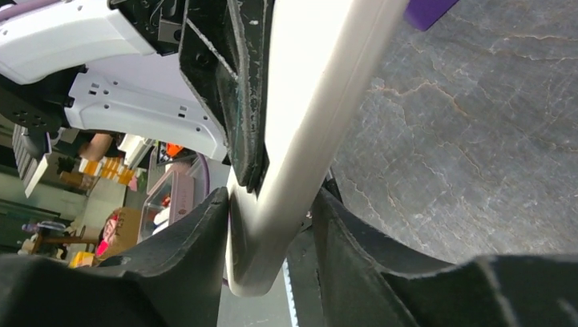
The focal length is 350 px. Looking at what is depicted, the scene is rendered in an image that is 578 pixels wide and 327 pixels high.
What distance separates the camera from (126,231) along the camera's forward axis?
2.733 m

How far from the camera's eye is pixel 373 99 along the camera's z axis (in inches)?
19.22

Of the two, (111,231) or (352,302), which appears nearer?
(352,302)

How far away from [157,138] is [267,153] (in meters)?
0.370

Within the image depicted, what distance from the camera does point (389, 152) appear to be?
437 millimetres

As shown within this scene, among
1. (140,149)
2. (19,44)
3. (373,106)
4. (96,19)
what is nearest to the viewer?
(96,19)

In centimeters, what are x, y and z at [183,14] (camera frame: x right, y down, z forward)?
(-4.4, -6.3, 14.2)

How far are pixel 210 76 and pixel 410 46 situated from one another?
1.289 ft

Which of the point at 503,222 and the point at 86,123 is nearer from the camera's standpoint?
the point at 503,222

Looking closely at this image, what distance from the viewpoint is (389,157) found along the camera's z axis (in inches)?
17.11

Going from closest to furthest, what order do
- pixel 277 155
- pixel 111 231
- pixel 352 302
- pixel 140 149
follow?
pixel 352 302, pixel 277 155, pixel 140 149, pixel 111 231

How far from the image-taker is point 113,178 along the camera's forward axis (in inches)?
169.78

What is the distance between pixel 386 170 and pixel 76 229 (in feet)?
17.821

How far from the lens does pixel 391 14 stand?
72 mm

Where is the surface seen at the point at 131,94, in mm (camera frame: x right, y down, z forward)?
(-194, -85, 412)

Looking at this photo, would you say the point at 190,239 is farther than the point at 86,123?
No

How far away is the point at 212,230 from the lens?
10.3 cm

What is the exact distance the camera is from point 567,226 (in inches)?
10.99

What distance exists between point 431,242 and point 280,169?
1.010ft

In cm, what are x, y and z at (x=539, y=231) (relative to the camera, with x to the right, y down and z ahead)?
(20.4, 5.5, 29.2)

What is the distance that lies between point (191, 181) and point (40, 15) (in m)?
0.601

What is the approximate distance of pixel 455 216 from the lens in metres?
0.348

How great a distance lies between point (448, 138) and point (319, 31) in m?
0.344
